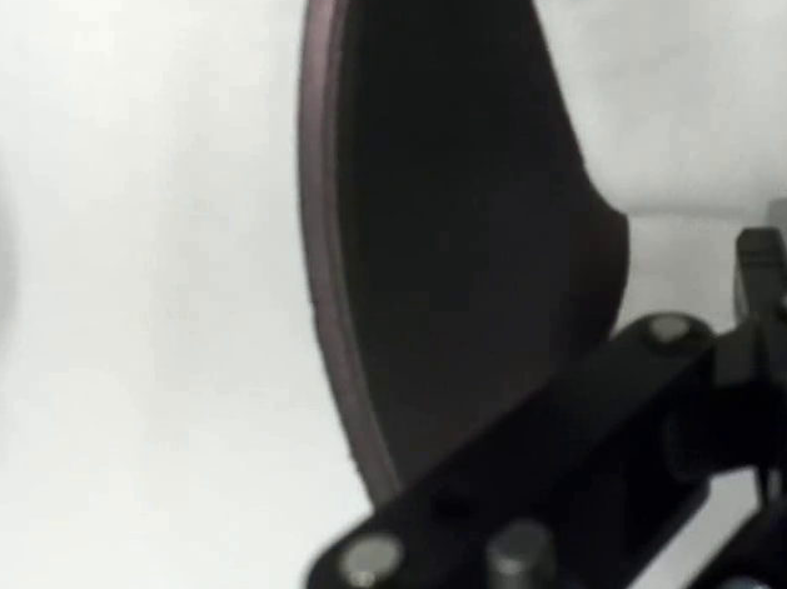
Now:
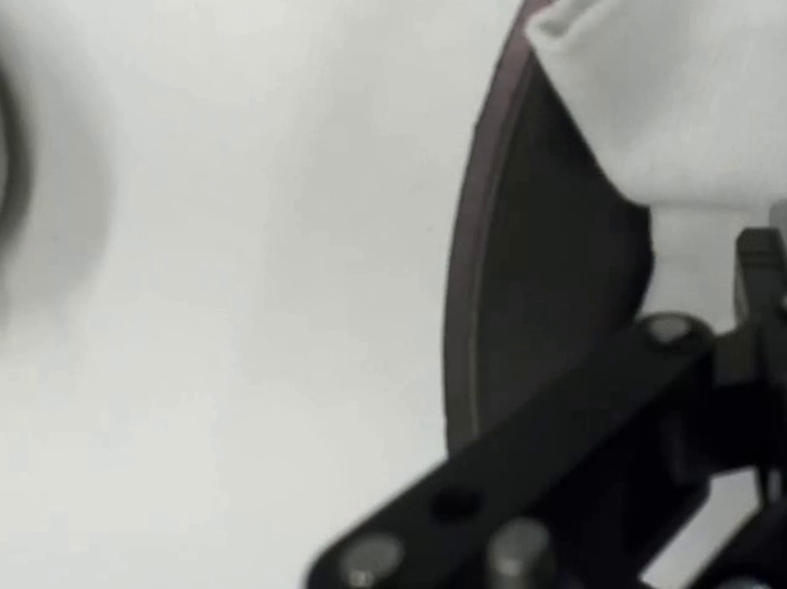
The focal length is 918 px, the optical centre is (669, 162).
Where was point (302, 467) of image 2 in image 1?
[268, 505]
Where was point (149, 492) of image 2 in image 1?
[107, 563]
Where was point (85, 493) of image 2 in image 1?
[38, 577]
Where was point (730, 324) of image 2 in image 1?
moved
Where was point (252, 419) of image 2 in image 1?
[206, 464]
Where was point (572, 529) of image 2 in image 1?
on the gripper
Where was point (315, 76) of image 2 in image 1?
[213, 81]
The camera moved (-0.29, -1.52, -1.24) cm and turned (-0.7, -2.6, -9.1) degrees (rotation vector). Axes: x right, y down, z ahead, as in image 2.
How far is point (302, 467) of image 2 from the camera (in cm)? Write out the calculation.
Match in image 1: (268, 505)
Lens distortion: small
With the camera's turn undone = (268, 505) rotated by (0.7, 2.6, 9.1) degrees = (271, 423)
Parallax in y = 423 - 467 = -44 px
Pixels from centre = 423 - 162 = 261 px
Depth = (focal length * move down - pixels from centre * move ahead) / parallax = (918 * (-1.52) - 261 * (-1.24)) / (-44) = (-1395.36 - (-323.64)) / (-44) = -1071.72 / (-44) = 24.4 cm
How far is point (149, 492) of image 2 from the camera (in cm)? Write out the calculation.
Match in image 1: (107, 563)
Lens distortion: small
With the camera's turn undone = (107, 563) rotated by (0.7, 2.6, 9.1) degrees = (112, 452)
Parallax in y = 452 - 492 = -40 px
Pixels from centre = 452 - 162 = 290 px
Depth = (focal length * move down - pixels from centre * move ahead) / parallax = (918 * (-1.52) - 290 * (-1.24)) / (-40) = (-1395.36 - (-359.6)) / (-40) = -1035.76 / (-40) = 25.9 cm
